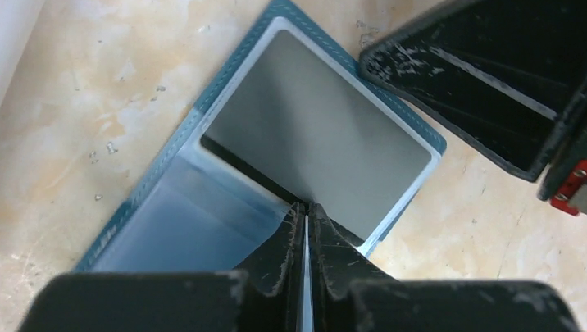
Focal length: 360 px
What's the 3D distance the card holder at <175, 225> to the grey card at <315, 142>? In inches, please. 2.6
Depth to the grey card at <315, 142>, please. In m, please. 0.151
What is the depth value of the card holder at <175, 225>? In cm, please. 13.9
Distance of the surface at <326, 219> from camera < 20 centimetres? Yep
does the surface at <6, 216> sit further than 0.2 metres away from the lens Nope
